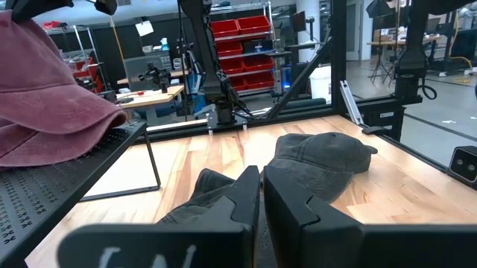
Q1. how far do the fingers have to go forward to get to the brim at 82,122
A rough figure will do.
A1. 20 cm

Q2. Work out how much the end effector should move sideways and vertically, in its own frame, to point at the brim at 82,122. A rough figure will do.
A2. left by 22 cm / down by 3 cm

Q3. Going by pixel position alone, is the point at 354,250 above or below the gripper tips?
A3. below

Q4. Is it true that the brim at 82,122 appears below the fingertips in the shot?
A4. no

